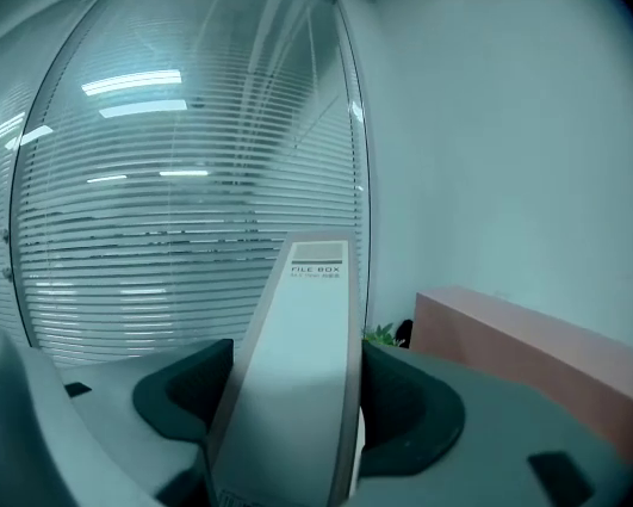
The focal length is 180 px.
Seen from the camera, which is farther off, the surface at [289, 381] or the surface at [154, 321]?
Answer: The surface at [154, 321] is further.
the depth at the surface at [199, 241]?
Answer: Close to 0.36m.
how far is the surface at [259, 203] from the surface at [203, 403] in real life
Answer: Just about 0.42m.
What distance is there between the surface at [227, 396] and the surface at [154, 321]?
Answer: That's roughly 0.44m.
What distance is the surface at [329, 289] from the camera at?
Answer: I'd say 0.10m.
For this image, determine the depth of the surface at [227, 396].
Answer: Around 0.06m.
